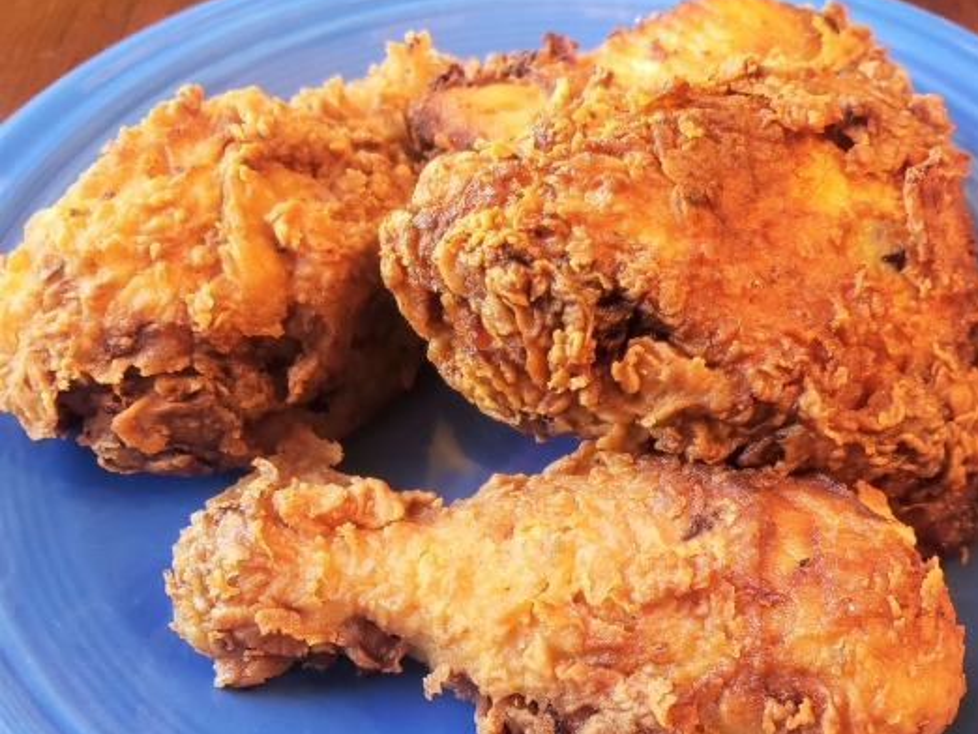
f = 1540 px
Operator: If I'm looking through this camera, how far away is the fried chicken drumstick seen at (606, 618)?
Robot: Depth: 24.3 centimeters.
